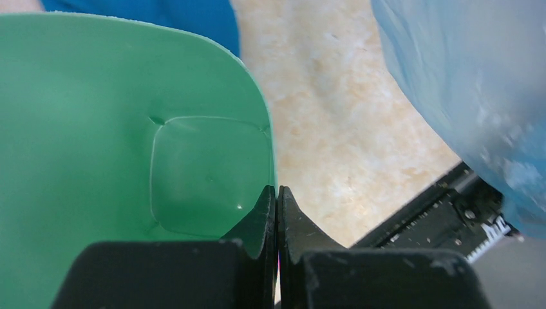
What's the camera's distance to point <355, 76>? A rough figure will do. Answer: Roughly 18 inches.
Can you measure point <355, 76> to point <366, 136>? A rough figure will do. Answer: It comes to 4 inches.
Depth estimate for point <326, 165>, please. A rough figure will do. Answer: About 18 inches.
How far does the camera sit from point <293, 235>? A rough figure will do. Answer: Close to 3 inches.
depth from camera for point <366, 136>
A rough figure will do. Answer: The camera is 18 inches from point <366, 136>.
What is the distance between the camera and point <340, 109>? A rough figure will do. Answer: It's roughly 18 inches from the lens.
